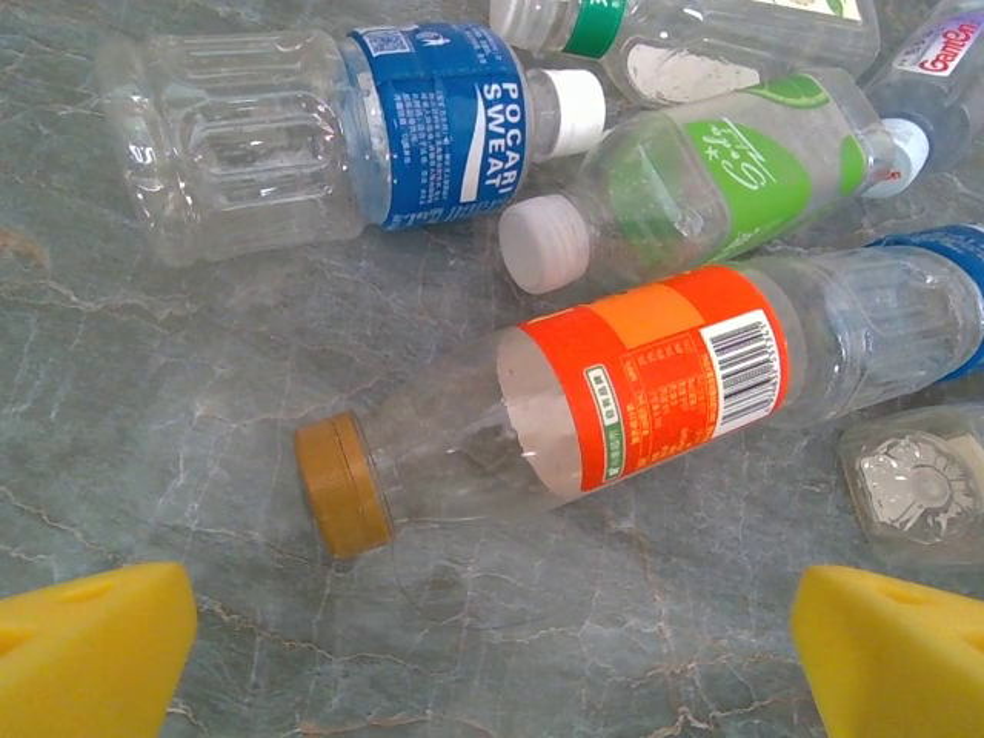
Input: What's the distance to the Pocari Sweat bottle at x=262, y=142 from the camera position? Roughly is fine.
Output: Somewhere near 16 cm.
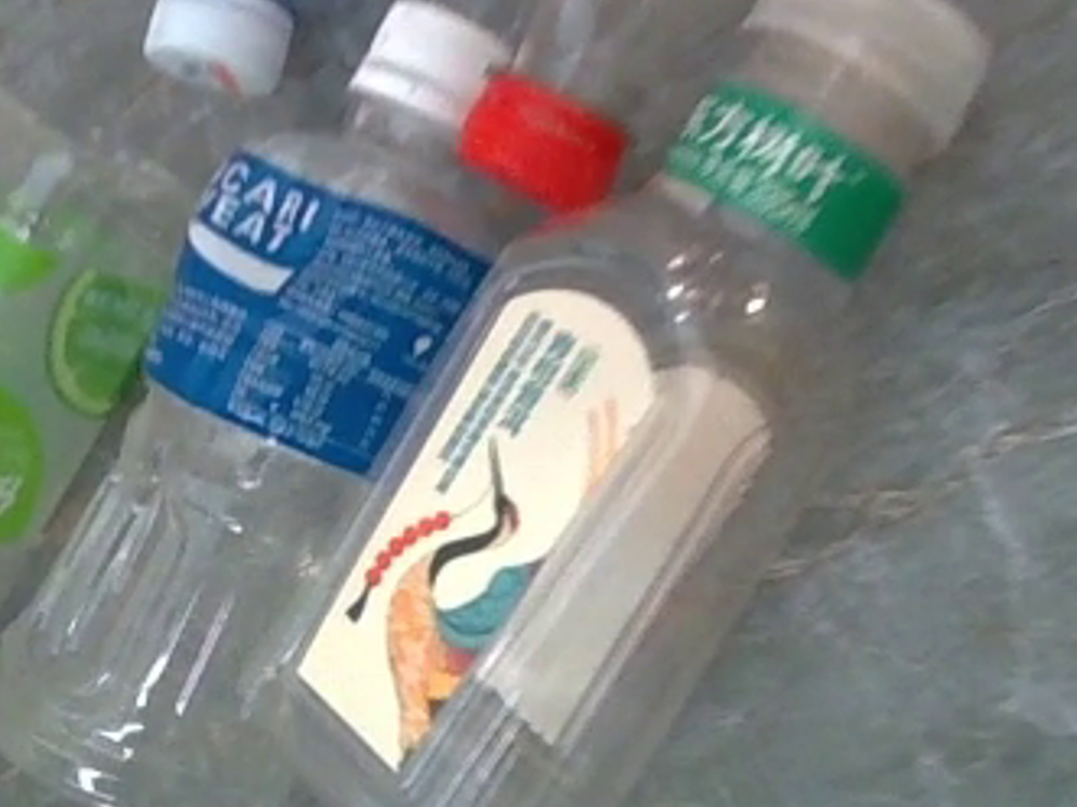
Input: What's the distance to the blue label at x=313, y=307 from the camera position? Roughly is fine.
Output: Somewhere near 23 cm.
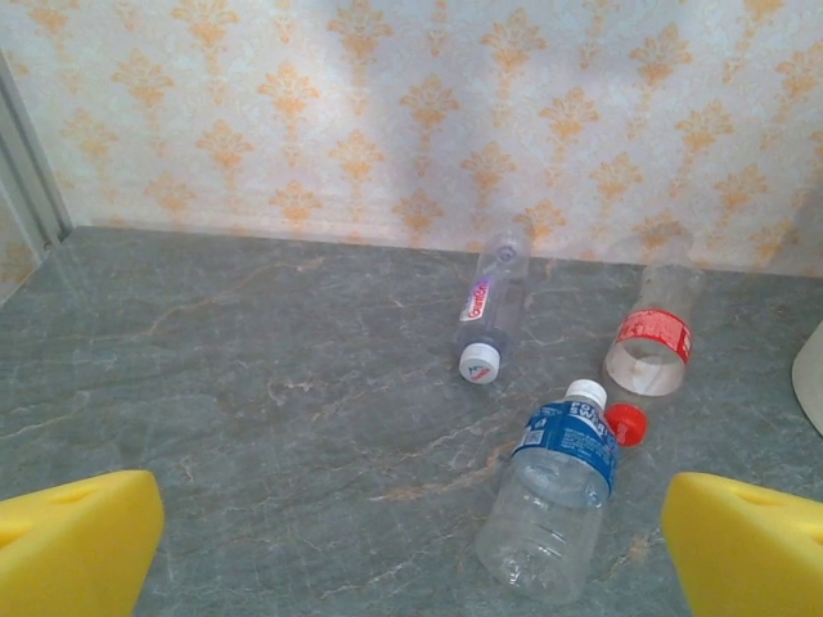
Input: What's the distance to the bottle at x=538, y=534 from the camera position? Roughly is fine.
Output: Somewhere near 30 cm.
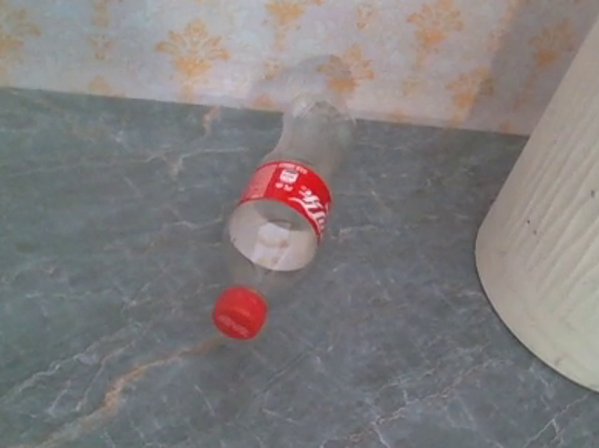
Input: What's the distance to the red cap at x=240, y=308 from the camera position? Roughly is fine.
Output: Somewhere near 35 cm.
